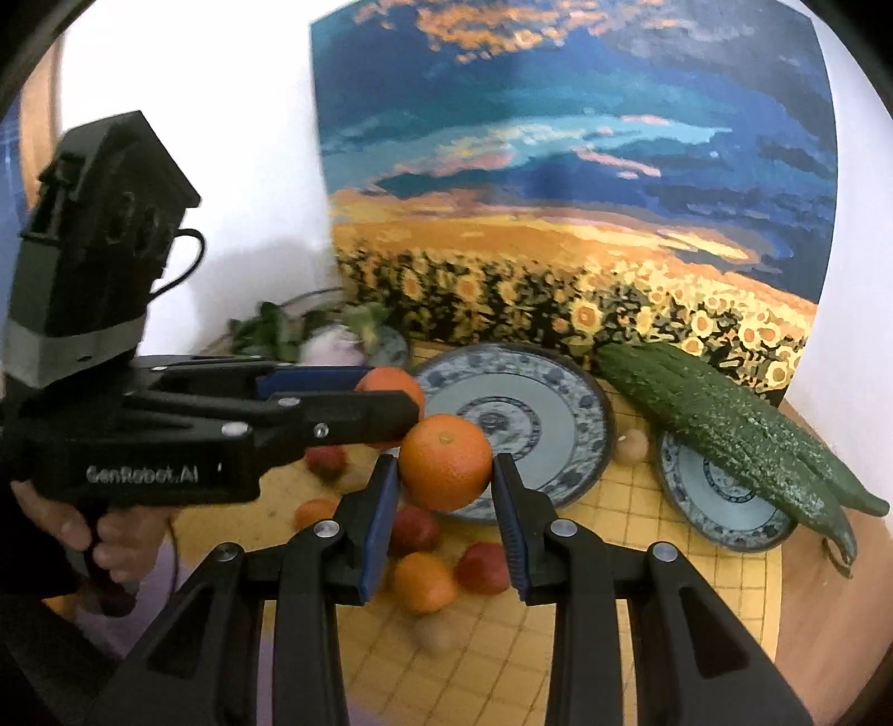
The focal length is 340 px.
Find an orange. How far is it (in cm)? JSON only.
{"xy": [445, 462], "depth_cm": 10.7}
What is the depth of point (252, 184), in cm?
33.7
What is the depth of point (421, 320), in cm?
35.7
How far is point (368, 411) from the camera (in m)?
0.114
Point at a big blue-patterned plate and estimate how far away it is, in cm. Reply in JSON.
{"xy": [537, 406], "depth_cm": 26.5}
